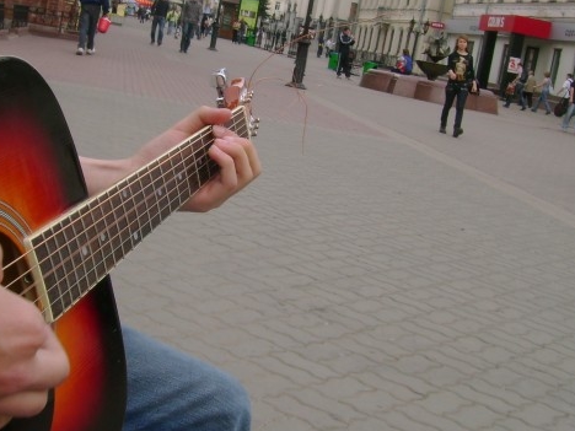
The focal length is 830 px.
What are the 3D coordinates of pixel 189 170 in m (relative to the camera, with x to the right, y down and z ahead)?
(-0.21, -0.10, 1.77)

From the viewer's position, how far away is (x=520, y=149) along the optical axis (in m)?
17.0

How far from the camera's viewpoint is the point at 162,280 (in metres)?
4.70

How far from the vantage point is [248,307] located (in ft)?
14.9

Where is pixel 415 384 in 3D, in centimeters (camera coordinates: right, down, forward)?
(60, 79, 396)

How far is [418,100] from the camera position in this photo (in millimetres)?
29123

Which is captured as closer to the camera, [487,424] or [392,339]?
[487,424]

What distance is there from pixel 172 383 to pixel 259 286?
330 centimetres

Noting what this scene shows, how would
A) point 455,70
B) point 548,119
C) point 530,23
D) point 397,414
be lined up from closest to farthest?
point 397,414
point 455,70
point 548,119
point 530,23

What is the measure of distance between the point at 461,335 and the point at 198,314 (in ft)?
5.00

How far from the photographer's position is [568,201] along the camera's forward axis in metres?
10.7

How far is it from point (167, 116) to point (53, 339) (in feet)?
33.7

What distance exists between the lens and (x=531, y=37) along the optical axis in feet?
157

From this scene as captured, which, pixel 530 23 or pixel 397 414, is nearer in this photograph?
pixel 397 414

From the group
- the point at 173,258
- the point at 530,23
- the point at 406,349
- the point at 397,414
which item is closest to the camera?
the point at 397,414

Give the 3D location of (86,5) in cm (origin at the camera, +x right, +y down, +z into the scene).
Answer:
(-448, -469, 1828)

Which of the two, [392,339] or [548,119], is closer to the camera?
[392,339]

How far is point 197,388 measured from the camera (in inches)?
63.8

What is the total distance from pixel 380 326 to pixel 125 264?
150cm

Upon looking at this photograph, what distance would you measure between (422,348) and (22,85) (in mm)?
3466

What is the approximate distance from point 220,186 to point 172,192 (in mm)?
171

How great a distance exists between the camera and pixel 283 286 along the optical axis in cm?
499

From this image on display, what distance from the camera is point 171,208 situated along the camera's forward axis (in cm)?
172
